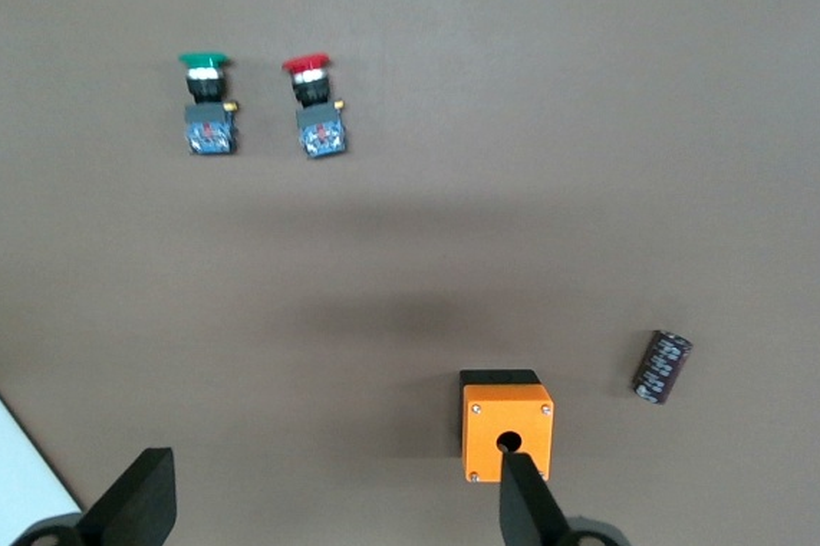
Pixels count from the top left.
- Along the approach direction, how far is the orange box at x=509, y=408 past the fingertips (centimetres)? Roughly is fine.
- Still 30 centimetres.
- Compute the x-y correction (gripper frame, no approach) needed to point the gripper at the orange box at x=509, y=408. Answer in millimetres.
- Aligning the claw with the orange box at x=509, y=408 in the tool frame takes 123 millimetres right and 98 millimetres down.
